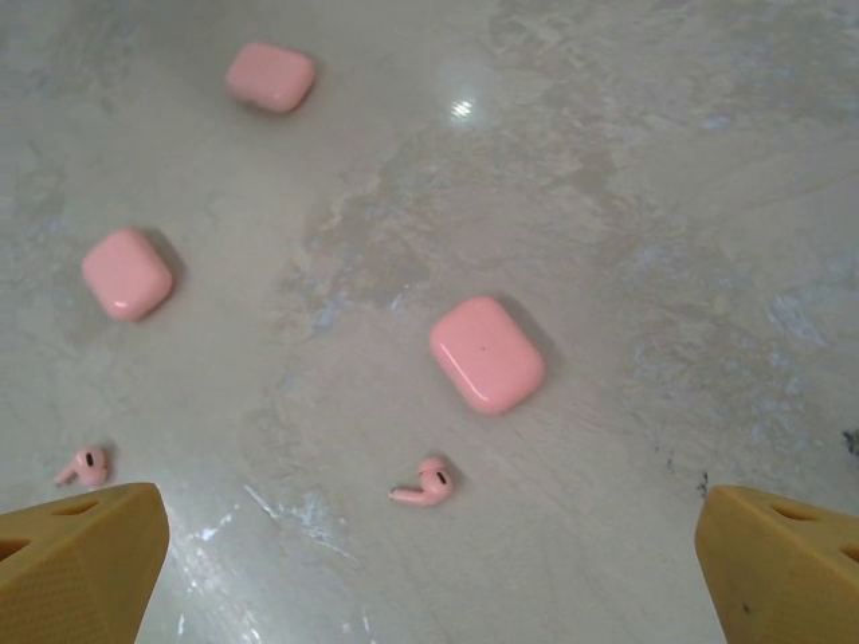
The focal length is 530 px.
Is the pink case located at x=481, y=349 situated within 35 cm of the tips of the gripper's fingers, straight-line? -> yes
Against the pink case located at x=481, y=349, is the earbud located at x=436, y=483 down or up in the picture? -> down
